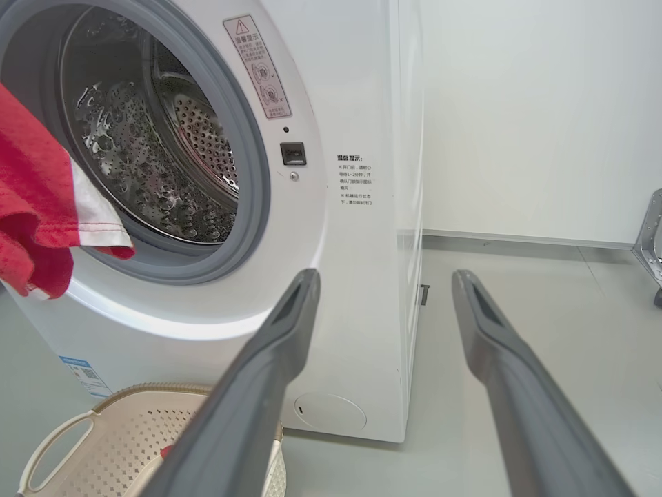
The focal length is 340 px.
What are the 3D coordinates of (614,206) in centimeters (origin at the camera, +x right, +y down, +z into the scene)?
(68.1, -10.5, 74.7)

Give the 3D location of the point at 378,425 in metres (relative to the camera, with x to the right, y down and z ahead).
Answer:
(0.066, 0.256, 0.470)

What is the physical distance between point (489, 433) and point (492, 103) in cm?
66.6

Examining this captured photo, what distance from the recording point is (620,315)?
0.672 m

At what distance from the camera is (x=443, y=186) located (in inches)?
34.20

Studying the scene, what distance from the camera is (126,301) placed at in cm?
48.5

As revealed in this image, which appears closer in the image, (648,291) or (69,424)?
(69,424)

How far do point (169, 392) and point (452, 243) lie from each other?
820mm

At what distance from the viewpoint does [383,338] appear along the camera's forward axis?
0.378 m

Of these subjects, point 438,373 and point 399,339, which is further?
point 438,373

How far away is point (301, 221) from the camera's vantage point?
0.349 meters

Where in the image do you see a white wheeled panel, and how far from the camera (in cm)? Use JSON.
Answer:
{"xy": [551, 117], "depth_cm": 70.5}

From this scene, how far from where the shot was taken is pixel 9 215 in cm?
22.5

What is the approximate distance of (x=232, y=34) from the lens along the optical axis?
0.283 m

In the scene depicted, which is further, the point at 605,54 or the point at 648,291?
the point at 648,291

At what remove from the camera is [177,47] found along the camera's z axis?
0.292m

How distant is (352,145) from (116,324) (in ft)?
1.373

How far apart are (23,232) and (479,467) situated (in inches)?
22.69
